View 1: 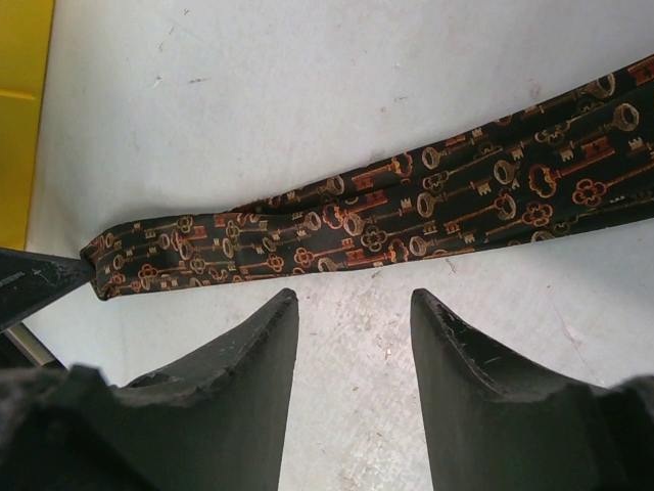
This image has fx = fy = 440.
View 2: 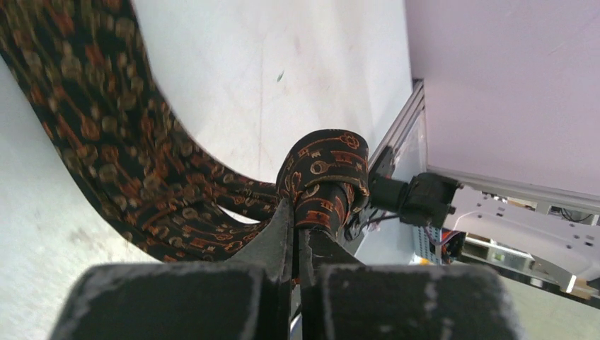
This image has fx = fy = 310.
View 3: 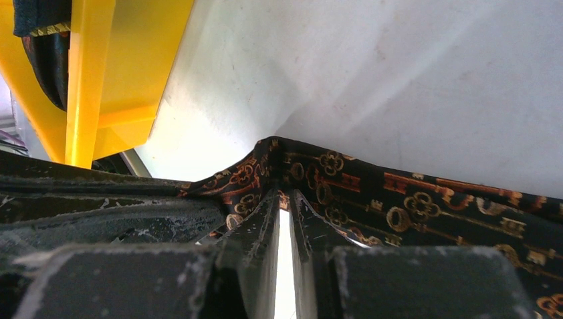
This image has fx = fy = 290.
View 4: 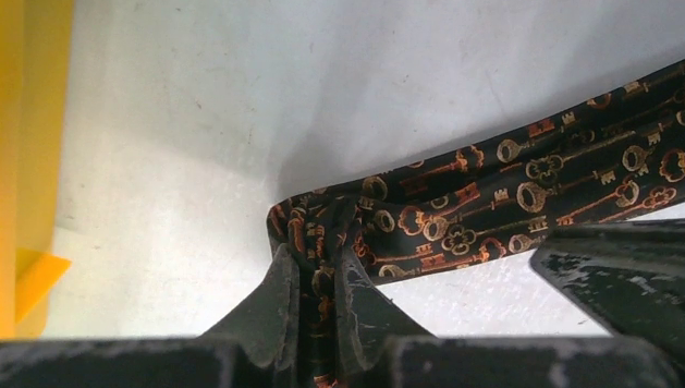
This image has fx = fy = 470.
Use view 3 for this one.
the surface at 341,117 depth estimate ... 13.0 centimeters
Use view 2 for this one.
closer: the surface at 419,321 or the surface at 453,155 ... The surface at 419,321
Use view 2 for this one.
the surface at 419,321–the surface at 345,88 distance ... 45.4 centimeters
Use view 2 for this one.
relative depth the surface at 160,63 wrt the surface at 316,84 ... -16.4 centimeters
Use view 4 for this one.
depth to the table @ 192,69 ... 15.1 centimeters
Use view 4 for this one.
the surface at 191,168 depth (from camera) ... 16.6 centimeters
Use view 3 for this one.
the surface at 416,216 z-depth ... 11.1 centimeters
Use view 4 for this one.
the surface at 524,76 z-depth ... 15.5 centimeters
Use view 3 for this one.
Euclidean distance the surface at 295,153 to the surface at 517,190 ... 8.9 centimeters
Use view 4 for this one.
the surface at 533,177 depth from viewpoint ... 16.2 centimeters
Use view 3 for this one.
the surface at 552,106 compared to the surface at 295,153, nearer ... The surface at 552,106
